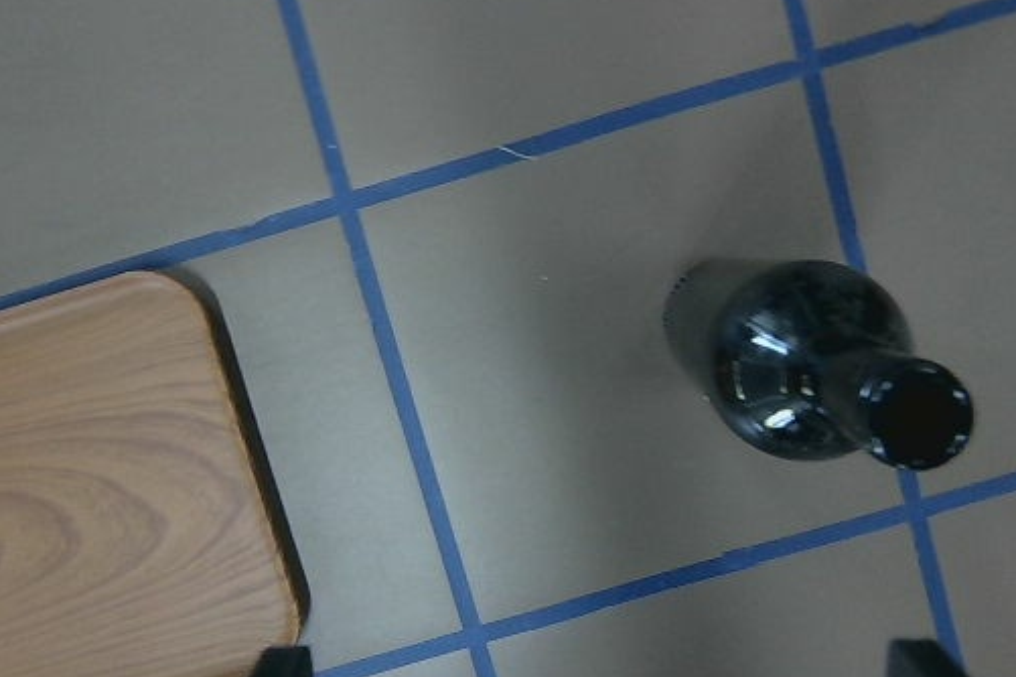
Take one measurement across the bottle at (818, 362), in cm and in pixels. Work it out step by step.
Actual size ≈ 6.9 cm
Edge pixels: (810, 458), (827, 262)
Apparent size = √((827 − 810)² + (458 − 262)²) = 197 px
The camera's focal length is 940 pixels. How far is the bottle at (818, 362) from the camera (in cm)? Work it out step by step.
Depth = focal length × actual size / apparent size = 940 × 6.9 / 197 = 32.9 cm
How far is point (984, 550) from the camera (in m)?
0.495
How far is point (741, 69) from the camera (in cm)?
47.3
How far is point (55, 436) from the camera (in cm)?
50.3
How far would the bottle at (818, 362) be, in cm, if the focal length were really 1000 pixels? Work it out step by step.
Depth = focal length × actual size / apparent size = 1000 × 6.9 / 197 = 35.0 cm
